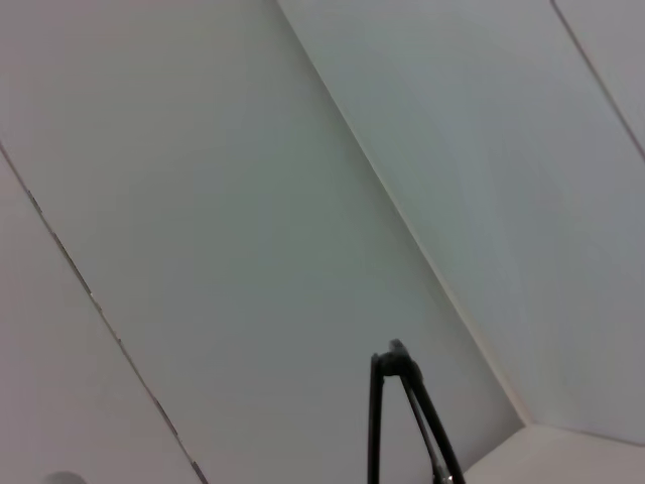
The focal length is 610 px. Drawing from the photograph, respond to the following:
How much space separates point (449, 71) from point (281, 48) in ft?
0.893

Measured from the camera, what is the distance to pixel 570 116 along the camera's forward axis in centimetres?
48.3

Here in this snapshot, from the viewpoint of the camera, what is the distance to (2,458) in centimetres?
62.1

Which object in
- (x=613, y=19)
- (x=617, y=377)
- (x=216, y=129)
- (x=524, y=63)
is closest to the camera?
(x=613, y=19)

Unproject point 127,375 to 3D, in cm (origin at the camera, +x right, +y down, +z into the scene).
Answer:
(-21.8, 14.2, 66.4)

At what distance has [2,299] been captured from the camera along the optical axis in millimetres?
639

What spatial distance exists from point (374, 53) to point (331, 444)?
1.485 feet

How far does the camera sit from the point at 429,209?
74.0cm

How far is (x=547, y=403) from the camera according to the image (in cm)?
75.9

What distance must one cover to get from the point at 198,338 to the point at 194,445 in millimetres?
116

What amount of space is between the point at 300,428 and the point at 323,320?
12.8 cm

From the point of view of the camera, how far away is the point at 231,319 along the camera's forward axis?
2.312 feet

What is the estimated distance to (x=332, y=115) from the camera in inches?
30.58

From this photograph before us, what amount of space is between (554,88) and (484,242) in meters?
0.233

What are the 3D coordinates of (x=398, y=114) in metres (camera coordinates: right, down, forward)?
(0.078, -0.146, 0.687)

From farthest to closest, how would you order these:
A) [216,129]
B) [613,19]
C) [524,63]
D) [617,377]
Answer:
[216,129], [617,377], [524,63], [613,19]

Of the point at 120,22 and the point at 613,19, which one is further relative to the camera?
the point at 120,22

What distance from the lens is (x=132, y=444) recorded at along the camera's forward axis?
659mm

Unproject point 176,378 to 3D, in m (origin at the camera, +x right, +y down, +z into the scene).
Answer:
(-0.169, 0.149, 0.679)

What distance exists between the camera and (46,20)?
0.693 m

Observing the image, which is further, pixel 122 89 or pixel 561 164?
pixel 122 89

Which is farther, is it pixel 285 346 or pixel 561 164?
pixel 285 346

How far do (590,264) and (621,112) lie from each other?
0.163 meters
